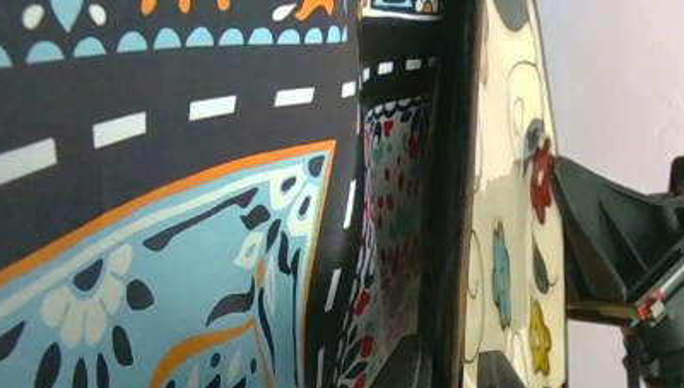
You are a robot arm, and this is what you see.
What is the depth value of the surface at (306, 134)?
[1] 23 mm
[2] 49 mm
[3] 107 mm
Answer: 3
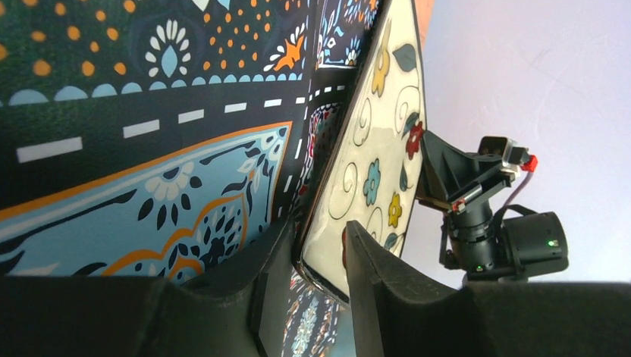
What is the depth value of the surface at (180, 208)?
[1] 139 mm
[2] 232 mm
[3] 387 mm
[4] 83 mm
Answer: 4
